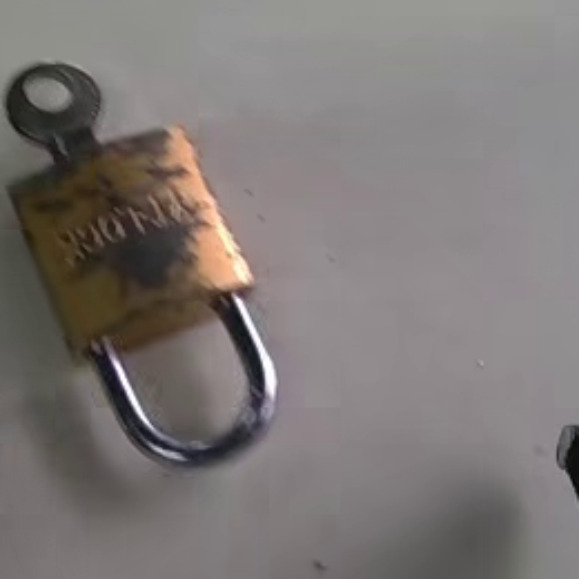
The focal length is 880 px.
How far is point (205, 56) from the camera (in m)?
0.123
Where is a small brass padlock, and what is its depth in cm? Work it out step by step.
Location: (134, 241)
Endpoints: (49, 295), (224, 223)
Apparent size = sqrt((224 - 49)**2 + (295 - 223)**2) = 189 px
Real size ~ 2.3 cm
Distance from the camera = focal length * real size / apparent size = 880 * 2.3 / 189 = 10.7 cm
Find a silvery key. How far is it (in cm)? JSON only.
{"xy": [54, 96], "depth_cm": 11.6}
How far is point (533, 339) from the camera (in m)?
0.116
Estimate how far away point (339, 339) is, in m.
0.114
